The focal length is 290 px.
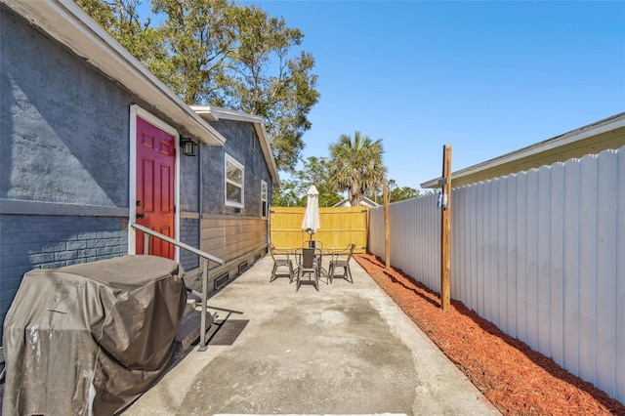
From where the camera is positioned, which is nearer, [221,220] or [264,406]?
[264,406]

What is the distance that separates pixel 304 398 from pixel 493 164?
240 inches

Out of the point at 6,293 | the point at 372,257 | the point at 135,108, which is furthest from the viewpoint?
the point at 372,257

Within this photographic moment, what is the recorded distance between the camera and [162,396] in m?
2.38

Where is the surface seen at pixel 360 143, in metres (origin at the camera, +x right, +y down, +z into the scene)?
(3.73, -5.02, 22.23)

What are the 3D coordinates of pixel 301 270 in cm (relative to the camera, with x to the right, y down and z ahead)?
(-25, 138, 629)

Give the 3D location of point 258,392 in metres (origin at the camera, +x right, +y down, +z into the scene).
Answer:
(-0.46, 1.58, 2.47)

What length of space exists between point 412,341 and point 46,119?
432 centimetres

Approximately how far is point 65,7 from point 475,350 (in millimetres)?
4830

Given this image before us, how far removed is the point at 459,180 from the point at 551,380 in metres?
6.96

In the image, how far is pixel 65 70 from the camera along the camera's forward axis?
2.63 m

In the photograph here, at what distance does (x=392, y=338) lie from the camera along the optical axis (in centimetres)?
360

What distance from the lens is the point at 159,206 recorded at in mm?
4273

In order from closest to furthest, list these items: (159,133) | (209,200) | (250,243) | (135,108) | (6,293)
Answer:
1. (6,293)
2. (135,108)
3. (159,133)
4. (209,200)
5. (250,243)

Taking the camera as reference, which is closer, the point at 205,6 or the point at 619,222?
the point at 619,222

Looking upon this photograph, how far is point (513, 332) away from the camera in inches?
133

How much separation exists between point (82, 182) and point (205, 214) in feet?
10.1

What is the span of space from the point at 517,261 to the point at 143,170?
4.80 metres

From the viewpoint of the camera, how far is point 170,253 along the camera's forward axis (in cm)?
459

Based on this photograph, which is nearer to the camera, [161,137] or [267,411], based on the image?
[267,411]

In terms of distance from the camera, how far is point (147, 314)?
90.4 inches

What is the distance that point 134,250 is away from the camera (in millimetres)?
3547

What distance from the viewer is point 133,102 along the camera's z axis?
145 inches
